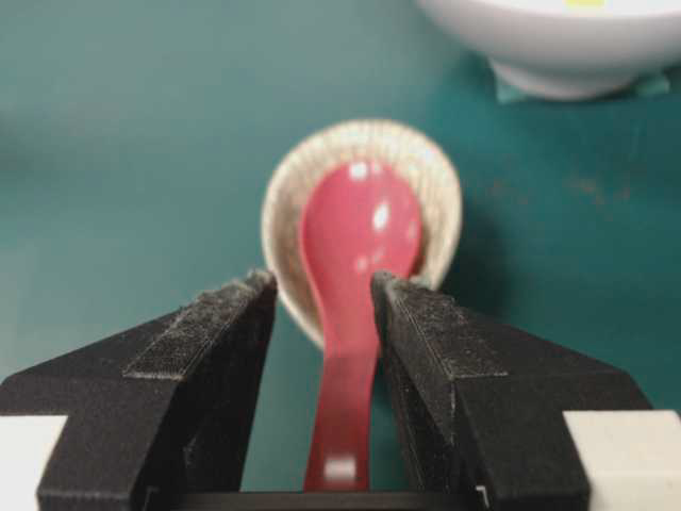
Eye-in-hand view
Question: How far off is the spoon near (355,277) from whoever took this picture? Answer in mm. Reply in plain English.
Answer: Close to 217 mm.

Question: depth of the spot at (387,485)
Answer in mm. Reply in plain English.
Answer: 196 mm from the camera.

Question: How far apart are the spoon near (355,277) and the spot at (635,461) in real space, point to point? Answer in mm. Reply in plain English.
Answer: Somewhere around 145 mm.

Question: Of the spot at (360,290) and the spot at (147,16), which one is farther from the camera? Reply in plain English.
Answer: That's the spot at (147,16).

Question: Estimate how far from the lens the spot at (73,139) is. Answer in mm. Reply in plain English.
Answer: 297 mm, roughly.

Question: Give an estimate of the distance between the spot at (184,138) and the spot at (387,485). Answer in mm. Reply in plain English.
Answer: approx 169 mm

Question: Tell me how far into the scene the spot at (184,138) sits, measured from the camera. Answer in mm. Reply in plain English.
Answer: The camera is 290 mm from the spot at (184,138).

